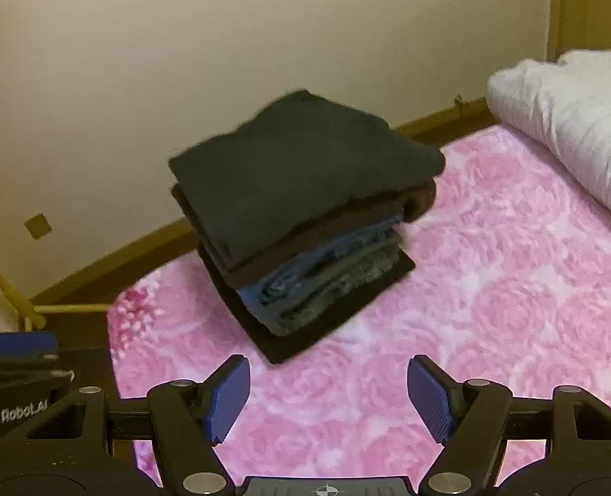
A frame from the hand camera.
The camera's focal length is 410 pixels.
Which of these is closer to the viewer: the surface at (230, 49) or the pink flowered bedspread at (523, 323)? The pink flowered bedspread at (523, 323)
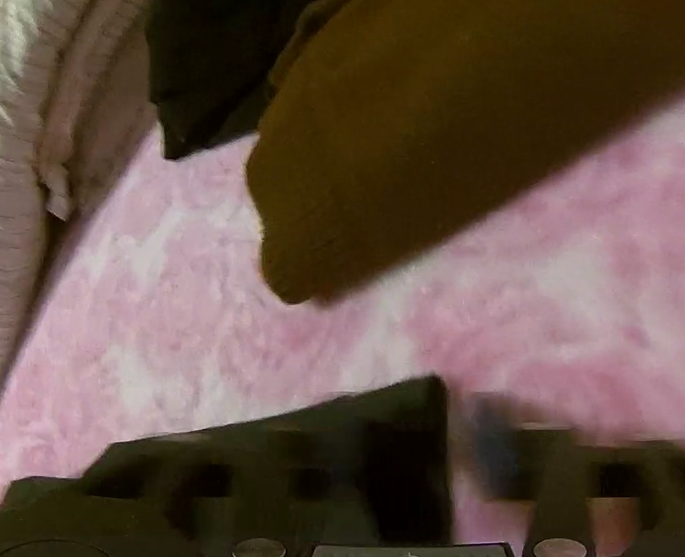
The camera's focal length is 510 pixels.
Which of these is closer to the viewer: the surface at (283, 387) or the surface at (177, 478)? The surface at (177, 478)
